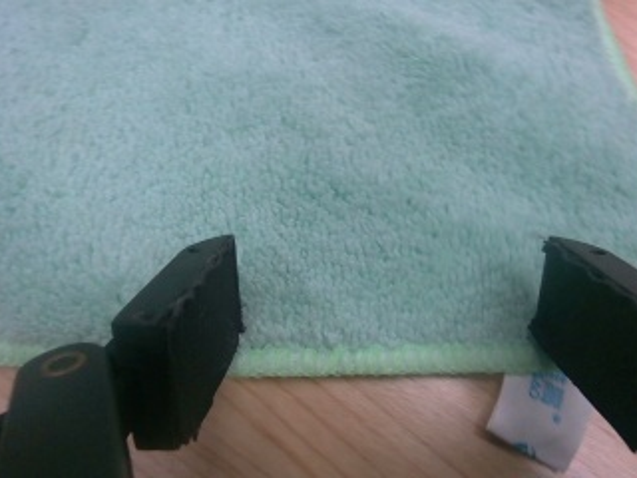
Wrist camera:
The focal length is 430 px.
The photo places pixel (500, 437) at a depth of 94 mm.
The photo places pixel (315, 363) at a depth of 102 mm.
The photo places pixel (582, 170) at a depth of 120 mm.
